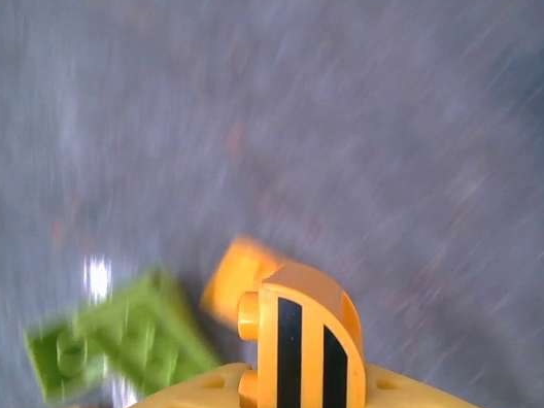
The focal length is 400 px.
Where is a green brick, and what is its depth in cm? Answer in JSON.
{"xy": [117, 341], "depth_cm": 15.7}
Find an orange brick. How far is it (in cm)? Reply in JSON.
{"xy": [231, 278], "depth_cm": 18.1}
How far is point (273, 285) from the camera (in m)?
0.07
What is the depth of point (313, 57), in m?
0.23
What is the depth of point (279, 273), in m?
0.07
